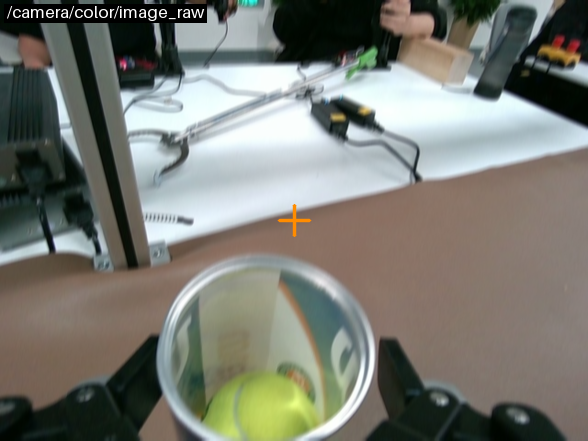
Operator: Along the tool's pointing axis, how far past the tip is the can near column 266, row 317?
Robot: 1.1 cm in the pointing direction.
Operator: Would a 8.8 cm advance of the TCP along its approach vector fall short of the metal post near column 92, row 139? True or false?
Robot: true
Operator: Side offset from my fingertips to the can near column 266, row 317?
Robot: 0.4 cm to the left or so.
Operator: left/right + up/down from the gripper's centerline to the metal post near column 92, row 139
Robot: 15.6 cm to the left and 12.0 cm up, then it's aligned.
